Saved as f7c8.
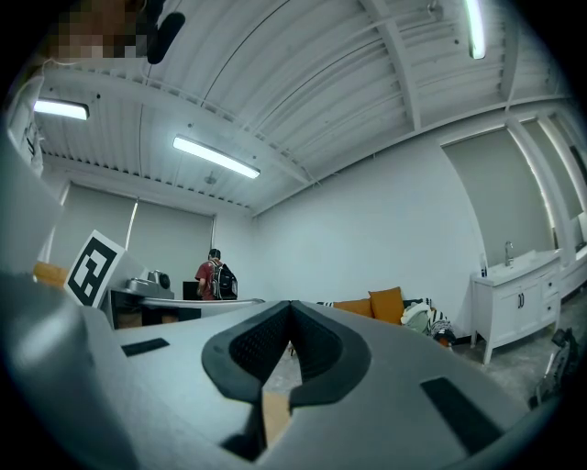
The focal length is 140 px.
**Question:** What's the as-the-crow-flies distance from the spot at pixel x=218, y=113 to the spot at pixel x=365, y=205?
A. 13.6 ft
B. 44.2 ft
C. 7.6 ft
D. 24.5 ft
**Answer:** C.

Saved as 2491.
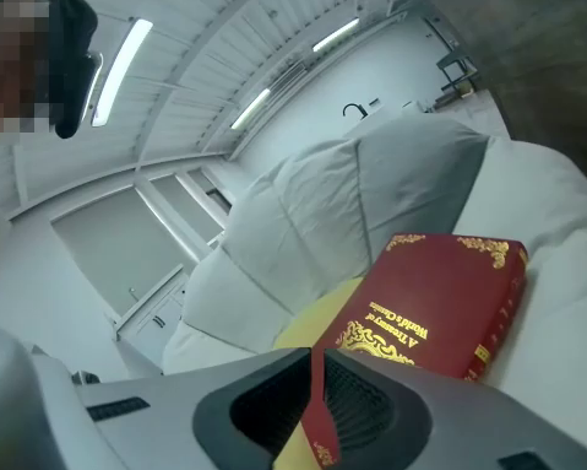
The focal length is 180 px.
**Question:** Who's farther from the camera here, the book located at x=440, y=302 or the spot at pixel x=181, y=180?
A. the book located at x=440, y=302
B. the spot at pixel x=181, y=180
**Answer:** B.

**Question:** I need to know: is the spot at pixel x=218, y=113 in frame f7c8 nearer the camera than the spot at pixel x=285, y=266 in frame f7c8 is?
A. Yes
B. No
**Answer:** A.

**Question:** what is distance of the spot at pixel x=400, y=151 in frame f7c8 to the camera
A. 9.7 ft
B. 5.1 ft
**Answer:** B.

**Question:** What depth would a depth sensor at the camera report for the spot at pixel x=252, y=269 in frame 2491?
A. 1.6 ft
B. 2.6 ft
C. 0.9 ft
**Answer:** A.

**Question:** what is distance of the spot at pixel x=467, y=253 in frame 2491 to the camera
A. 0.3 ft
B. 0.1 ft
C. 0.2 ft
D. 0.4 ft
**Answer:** D.

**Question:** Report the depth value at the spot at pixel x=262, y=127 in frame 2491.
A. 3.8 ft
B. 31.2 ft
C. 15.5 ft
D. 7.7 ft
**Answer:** C.

